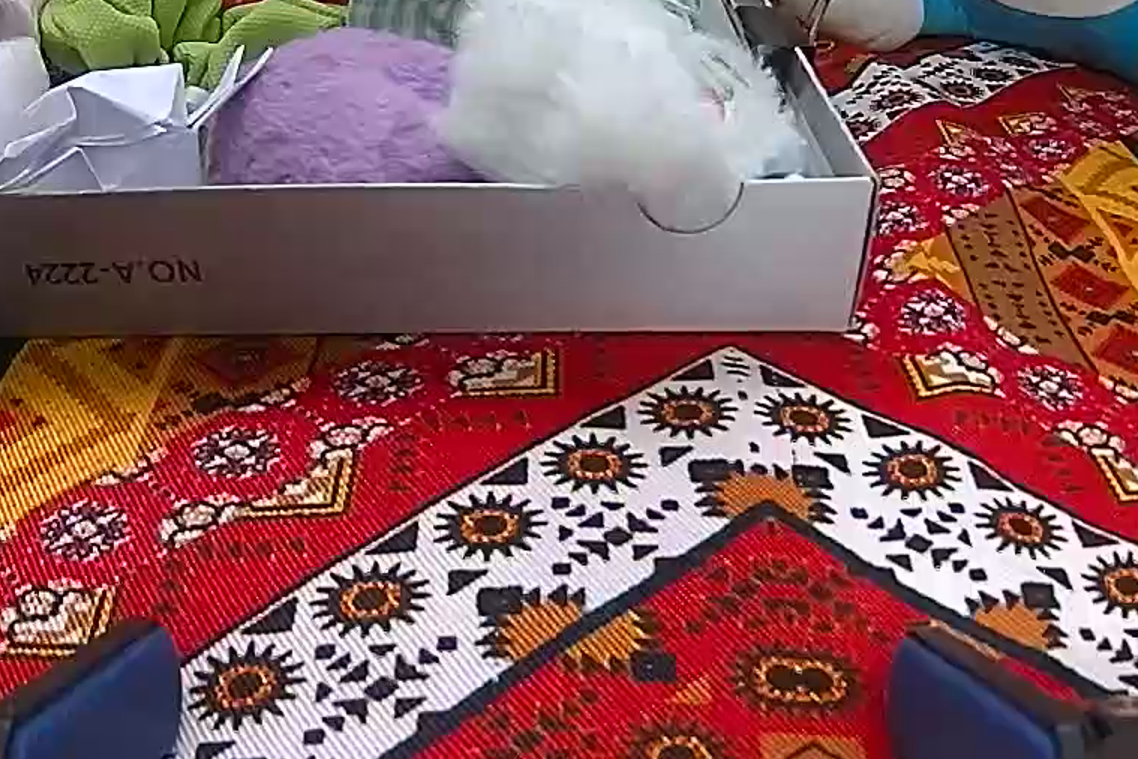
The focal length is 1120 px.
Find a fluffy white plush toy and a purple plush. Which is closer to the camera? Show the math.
Fluffy white plush toy: pixel (576, 81), depth: about 19.4 cm
Purple plush: pixel (344, 108), depth: about 22.1 cm
Compare the depths: 19.4 < 22.1
Closer to the camera: fluffy white plush toy
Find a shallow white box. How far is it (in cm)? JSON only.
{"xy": [201, 257], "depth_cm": 20.1}
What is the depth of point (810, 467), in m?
0.187
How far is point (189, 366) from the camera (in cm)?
20.6
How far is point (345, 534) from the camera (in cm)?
17.3
